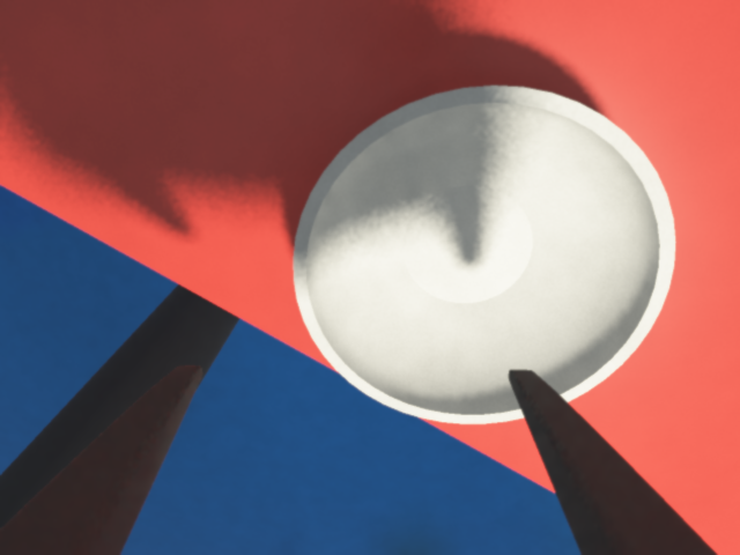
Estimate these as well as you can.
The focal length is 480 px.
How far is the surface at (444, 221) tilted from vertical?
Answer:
90 deg
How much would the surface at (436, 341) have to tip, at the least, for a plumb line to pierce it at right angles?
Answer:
33 deg
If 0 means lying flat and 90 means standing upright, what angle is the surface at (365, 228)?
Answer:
34 deg
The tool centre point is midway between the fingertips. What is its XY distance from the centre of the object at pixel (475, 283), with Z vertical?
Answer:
4 cm
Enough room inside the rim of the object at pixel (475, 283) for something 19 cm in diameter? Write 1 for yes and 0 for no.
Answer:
0
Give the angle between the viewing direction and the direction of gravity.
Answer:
27 deg
